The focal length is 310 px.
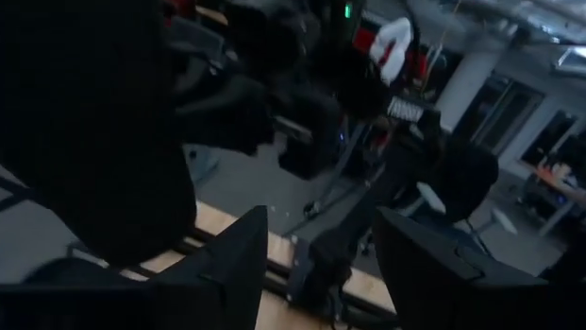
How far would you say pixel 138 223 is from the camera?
24.0cm

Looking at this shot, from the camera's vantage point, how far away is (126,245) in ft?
0.807

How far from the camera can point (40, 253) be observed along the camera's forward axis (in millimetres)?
1378

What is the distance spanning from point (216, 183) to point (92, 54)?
2246mm

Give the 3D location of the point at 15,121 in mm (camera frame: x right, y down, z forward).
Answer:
(-154, -24, 168)

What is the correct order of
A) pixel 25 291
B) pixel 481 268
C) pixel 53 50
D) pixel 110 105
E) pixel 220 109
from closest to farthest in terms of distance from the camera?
pixel 25 291, pixel 481 268, pixel 53 50, pixel 110 105, pixel 220 109

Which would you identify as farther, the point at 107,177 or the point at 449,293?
the point at 107,177

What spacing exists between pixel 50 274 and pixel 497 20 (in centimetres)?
547.7

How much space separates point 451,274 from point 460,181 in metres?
2.277

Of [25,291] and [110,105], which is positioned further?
[110,105]

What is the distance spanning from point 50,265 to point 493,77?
5479mm

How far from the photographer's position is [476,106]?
468.1 cm

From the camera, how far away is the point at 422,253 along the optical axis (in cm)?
7.3

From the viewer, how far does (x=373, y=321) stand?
24.04 inches

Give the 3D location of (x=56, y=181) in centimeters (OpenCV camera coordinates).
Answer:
(-15.3, 1.0, 19.5)

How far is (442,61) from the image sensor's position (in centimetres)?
455.9

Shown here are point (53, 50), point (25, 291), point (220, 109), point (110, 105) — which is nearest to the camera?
point (25, 291)

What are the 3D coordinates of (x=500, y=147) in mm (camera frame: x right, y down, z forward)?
(3274, -282, 4779)

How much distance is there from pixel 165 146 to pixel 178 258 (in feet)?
1.571

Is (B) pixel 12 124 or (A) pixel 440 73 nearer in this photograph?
(B) pixel 12 124

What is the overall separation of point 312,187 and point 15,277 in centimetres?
214.9

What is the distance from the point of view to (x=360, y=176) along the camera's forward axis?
2.947 meters

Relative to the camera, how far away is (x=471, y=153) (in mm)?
2045
